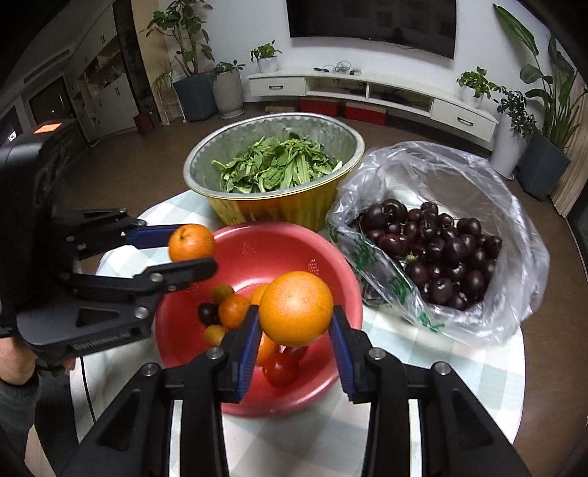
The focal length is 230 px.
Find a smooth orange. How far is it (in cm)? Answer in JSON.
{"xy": [297, 302], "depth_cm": 10.2}
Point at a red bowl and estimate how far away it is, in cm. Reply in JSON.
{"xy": [254, 254], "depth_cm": 26.0}
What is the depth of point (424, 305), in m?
0.169
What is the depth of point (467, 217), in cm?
23.7
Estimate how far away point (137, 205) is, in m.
1.211
